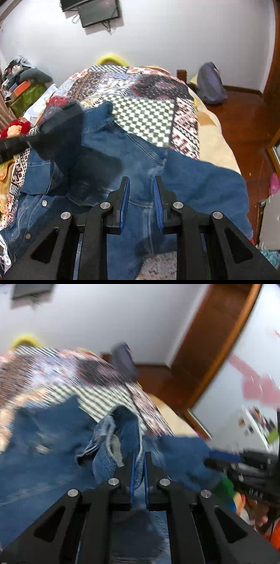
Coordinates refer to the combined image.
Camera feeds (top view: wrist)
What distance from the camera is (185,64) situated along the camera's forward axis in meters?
1.286

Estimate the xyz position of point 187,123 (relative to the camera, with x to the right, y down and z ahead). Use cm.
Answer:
(13.0, -4.5, 34.7)

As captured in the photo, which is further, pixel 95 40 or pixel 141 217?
pixel 95 40

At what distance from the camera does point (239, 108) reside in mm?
1188

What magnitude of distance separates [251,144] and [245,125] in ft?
0.812

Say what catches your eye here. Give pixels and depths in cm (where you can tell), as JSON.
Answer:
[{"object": "grey-purple fabric backpack", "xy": [211, 85], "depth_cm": 117.2}, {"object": "reddish wooden floor", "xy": [241, 120], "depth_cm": 106.7}, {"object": "multicoloured patchwork bedcover", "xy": [146, 112], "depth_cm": 41.4}, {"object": "black flat screen", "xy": [99, 13]}]

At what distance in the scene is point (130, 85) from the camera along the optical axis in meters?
0.518

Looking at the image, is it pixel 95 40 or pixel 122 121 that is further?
pixel 95 40

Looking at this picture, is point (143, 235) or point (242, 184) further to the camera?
point (242, 184)

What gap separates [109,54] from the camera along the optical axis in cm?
124.8

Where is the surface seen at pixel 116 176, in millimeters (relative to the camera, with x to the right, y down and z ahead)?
(-51, 80, 280)

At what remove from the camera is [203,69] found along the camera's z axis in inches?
47.11

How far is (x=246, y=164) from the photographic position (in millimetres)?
778

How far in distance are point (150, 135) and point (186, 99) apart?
212 millimetres

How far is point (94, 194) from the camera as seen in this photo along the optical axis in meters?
0.254

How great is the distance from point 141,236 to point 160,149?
7.84 inches

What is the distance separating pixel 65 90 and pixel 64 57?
3.444ft

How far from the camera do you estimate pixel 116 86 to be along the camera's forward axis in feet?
1.964
